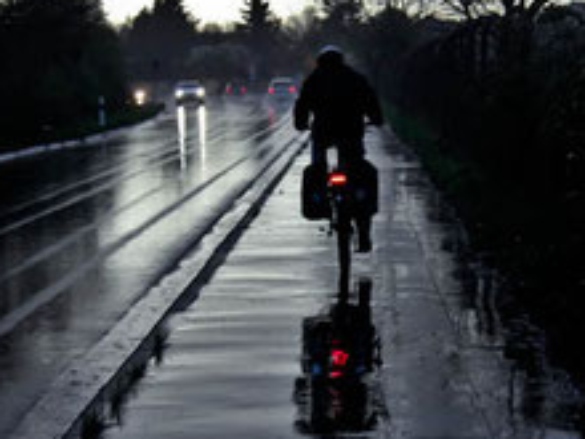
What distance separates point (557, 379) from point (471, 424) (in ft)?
3.69

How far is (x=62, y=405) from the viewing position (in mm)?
7340

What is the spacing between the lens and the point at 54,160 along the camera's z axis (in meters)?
32.6

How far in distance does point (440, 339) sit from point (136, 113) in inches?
2219

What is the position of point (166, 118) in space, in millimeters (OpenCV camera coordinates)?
(-6206, -4983, 65017)

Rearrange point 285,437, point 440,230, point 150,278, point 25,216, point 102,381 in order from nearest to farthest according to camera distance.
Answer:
1. point 285,437
2. point 102,381
3. point 150,278
4. point 440,230
5. point 25,216

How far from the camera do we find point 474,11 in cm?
2789

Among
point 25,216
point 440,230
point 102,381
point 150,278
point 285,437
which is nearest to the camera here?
point 285,437

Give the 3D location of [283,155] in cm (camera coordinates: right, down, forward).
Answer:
(-22, -156, 3202)

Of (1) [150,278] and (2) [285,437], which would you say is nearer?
(2) [285,437]

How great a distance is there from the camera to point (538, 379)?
7625 mm

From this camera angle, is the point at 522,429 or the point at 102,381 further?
the point at 102,381

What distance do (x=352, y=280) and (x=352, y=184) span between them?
911 millimetres

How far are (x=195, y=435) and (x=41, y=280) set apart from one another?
594 centimetres

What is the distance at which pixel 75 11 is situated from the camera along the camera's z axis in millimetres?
40222

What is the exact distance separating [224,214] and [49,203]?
11.9 feet

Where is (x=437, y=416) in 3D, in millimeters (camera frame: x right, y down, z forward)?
(763, 1036, 6860)

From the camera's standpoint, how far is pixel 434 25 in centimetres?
5441

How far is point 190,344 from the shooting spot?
907 cm

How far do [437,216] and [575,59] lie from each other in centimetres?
505

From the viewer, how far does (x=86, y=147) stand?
3943 centimetres

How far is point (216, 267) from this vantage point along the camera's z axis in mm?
13052

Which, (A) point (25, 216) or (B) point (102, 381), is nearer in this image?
(B) point (102, 381)
